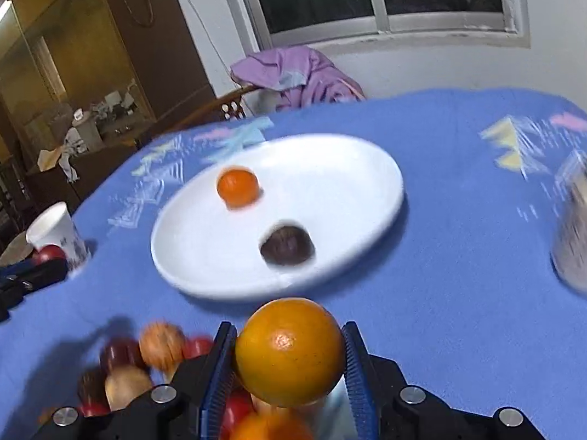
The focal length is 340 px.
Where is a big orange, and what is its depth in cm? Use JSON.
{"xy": [289, 346], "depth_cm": 9.7}
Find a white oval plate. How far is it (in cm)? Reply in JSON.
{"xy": [337, 187], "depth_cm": 35.8}
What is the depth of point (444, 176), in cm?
33.1
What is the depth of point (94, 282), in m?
0.371
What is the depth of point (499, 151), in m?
0.328
